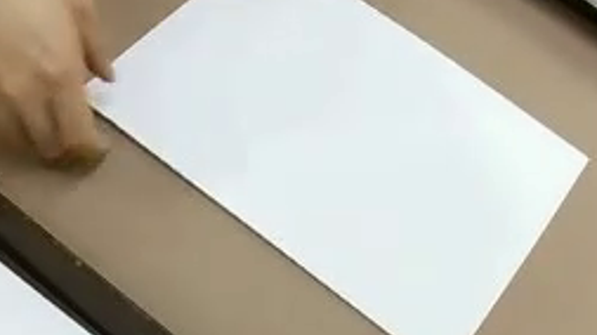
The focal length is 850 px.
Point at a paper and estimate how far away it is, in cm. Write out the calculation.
Position in the image: (338, 133)
Endpoints: (179, 11), (517, 268)
Apparent size = sqrt((517 - 179)^2 + (268 - 11)^2) = 425 px
Real size: about 29.1 cm
Depth = focal length * real size / apparent size = 850 * 29.1 / 425 = 58.2 cm
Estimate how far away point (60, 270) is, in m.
0.473
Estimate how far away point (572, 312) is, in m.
0.513
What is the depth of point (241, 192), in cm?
52.3
